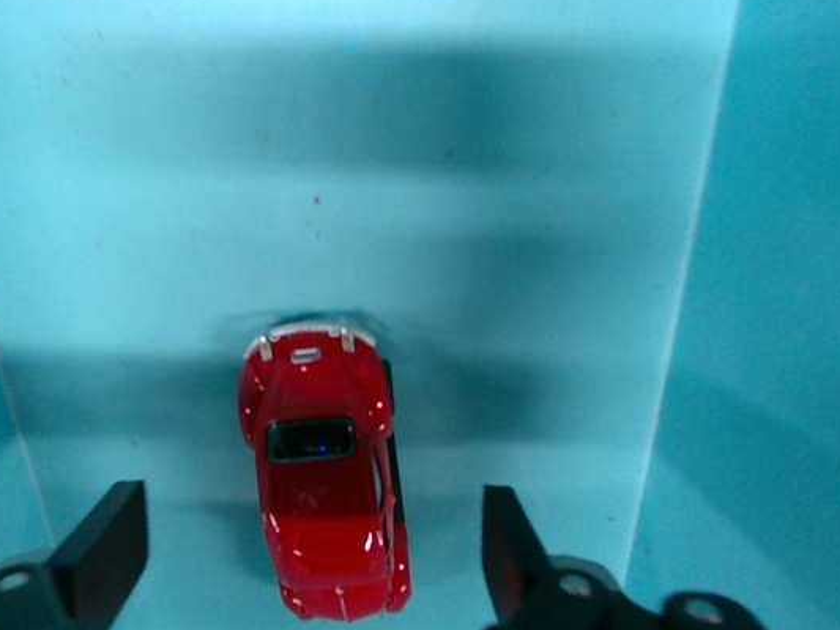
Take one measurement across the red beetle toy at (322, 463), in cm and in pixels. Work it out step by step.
Real size ≈ 9.3 cm
Endpoints: (307, 323), (339, 619)
Apparent size = √((339 - 307)² + (619 - 323)²) = 298 px
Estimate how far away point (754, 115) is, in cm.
15.1
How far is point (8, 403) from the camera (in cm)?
20.4
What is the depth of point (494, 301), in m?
0.188
